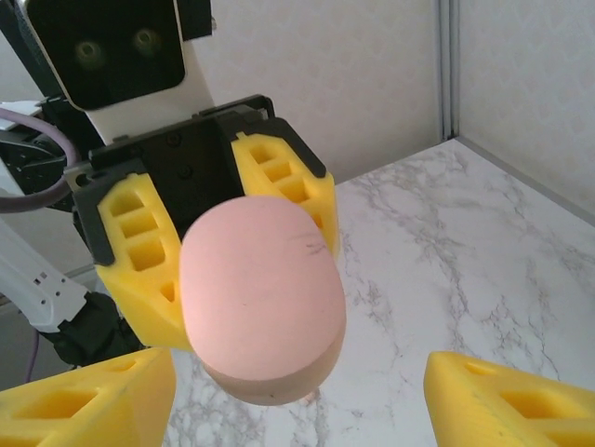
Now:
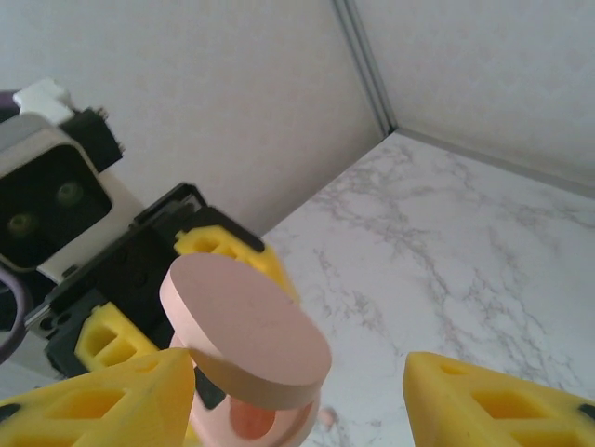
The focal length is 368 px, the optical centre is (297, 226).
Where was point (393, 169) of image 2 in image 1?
[443, 175]
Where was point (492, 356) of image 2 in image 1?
hidden
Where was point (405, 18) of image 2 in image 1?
[510, 19]
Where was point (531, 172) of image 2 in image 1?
[590, 217]
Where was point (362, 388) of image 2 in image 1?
[352, 376]
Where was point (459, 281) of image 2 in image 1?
[482, 303]
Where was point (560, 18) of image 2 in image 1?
out of view
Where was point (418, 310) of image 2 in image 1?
[431, 318]
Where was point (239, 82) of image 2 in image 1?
[316, 40]
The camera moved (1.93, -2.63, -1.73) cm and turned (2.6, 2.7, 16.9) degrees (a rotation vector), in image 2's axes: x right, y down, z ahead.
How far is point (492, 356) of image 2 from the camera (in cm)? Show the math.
Same point in image 1: hidden, so can't triangulate
Depth ≈ 43.5 cm
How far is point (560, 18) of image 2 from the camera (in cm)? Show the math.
Same point in image 1: out of view, so can't triangulate
Depth ≈ 41.9 cm
